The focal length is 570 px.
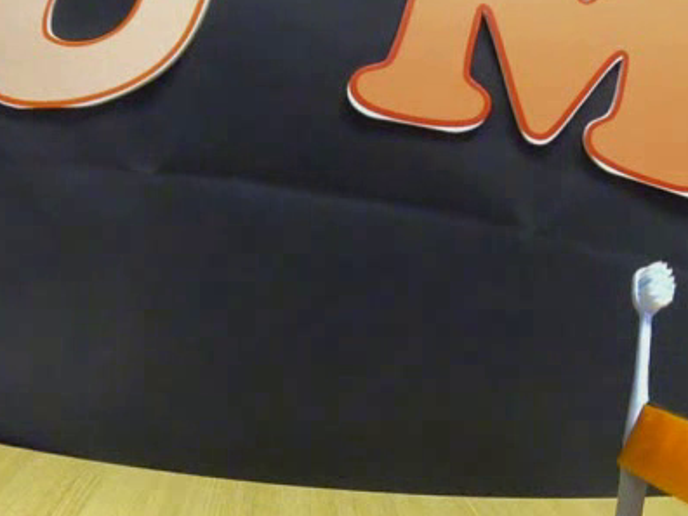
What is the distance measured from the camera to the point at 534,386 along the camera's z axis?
54.7 centimetres

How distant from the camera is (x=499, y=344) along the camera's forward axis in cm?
54.3

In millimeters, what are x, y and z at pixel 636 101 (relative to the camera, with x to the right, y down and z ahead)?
(297, -200, 507)

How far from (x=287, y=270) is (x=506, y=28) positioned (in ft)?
1.143

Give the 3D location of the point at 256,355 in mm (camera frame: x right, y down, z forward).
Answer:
(-87, 106, 532)

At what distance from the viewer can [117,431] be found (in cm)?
53.5

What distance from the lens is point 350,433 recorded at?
54.6cm

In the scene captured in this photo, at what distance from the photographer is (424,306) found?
53.7 centimetres

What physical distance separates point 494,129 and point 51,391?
54.8 centimetres

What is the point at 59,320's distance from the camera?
51.9 cm

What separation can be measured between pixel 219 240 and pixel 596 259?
373 mm

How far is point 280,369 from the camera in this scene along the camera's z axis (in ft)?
1.756

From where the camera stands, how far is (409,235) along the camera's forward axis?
0.526 metres

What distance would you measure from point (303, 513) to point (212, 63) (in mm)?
506

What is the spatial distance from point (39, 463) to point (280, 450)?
27.2 centimetres

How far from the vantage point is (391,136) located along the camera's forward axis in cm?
51.3

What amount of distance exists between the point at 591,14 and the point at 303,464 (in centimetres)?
62.7

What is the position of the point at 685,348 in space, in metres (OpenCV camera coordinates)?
(0.395, 0.102, 0.550)
